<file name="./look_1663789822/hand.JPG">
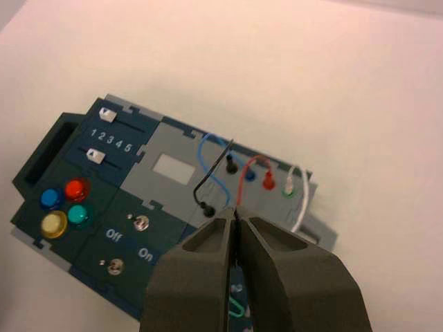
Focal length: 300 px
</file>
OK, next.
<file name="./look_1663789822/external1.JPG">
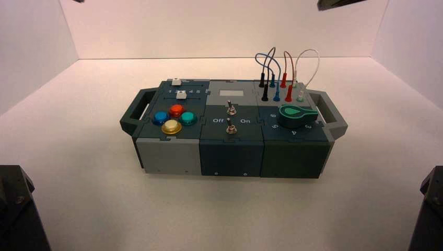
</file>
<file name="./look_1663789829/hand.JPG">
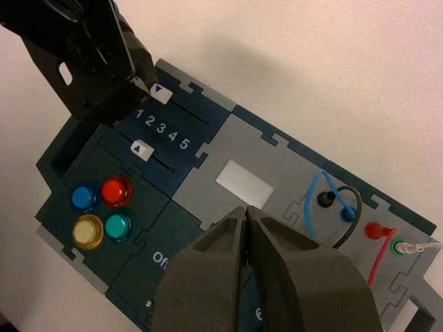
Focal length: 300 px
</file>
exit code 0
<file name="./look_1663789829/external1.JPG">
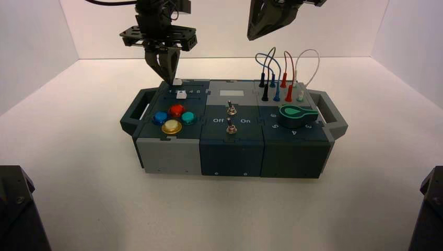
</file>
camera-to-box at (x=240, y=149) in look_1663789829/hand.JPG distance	270 mm
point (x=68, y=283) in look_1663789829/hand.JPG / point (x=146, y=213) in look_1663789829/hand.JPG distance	185 mm
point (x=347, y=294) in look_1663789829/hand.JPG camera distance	69 mm
